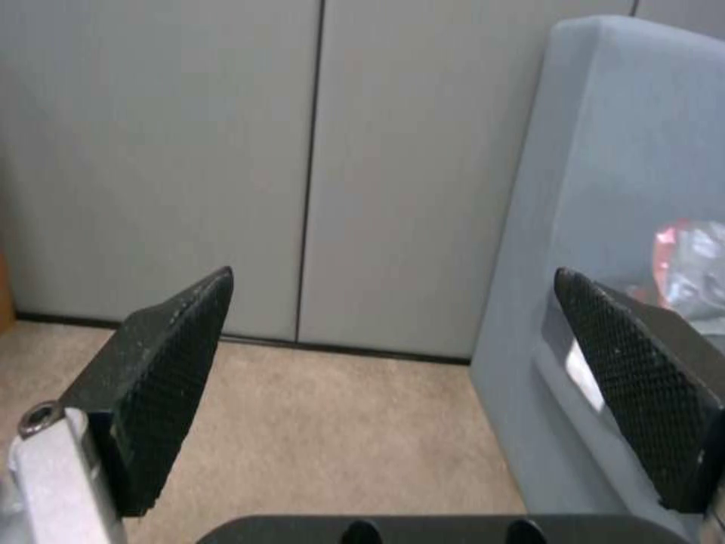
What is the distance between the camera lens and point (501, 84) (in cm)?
66.9

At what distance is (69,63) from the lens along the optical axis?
59.7 cm

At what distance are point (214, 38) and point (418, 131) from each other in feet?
1.22

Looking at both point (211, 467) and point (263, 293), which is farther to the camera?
point (263, 293)

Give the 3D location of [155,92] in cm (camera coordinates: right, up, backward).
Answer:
(-35.0, 22.9, -62.3)

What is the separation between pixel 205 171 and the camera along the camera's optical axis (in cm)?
67.4

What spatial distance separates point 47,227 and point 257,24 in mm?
489

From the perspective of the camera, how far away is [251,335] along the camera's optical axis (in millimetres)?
801

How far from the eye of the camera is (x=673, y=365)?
7.7 cm

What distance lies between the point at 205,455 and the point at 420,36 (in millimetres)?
623

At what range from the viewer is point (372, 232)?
74.3 cm

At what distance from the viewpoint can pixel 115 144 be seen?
0.65 m

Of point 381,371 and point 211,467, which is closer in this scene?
point 211,467

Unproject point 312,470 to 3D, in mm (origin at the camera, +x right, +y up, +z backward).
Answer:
(-78, -237, -584)

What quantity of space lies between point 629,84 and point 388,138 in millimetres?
381

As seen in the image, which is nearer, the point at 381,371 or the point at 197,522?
the point at 197,522

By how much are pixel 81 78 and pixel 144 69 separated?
0.10m

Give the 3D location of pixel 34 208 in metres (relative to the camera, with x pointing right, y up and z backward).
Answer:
(-0.598, 0.086, -0.672)

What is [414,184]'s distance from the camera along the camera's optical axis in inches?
28.26

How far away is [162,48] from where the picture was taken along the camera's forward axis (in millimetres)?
601

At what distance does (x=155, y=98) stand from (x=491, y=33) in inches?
23.03
